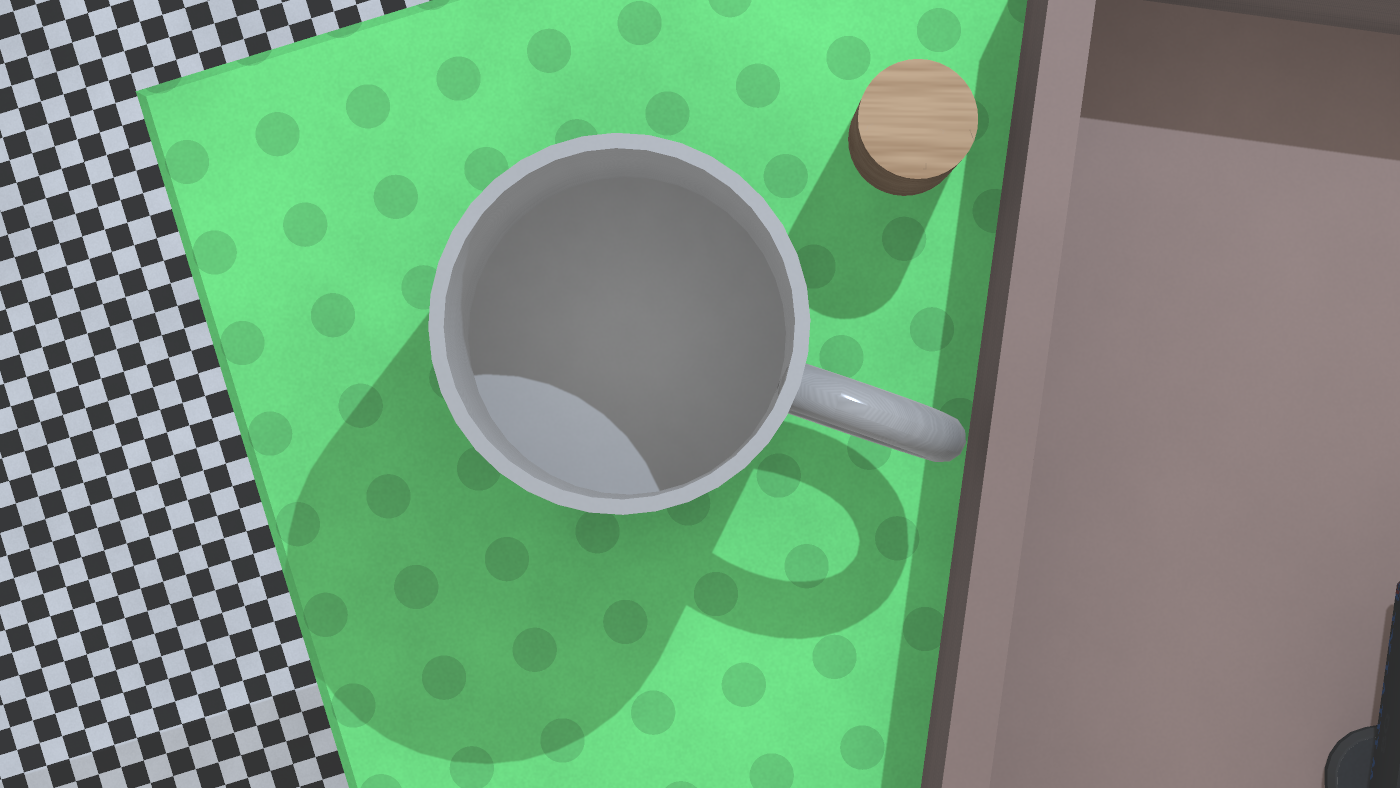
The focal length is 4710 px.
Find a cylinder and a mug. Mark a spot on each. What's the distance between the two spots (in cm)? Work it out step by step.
Cylinder: at (912, 127), depth ~ 96.0 cm
Mug: at (638, 330), depth ~ 102.0 cm
Difference in the image plane ~ 7.0 cm
Depth difference = 102.0 - 96.0 = 6.0 cm
Straight-line distance = sqrt(difference in the image plane**2 + depth difference**2) = sqrt(7.0**2 + 6.0**2) = 9.2 cm
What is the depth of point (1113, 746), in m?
1.020
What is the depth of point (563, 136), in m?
1.025
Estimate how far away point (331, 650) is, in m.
1.024
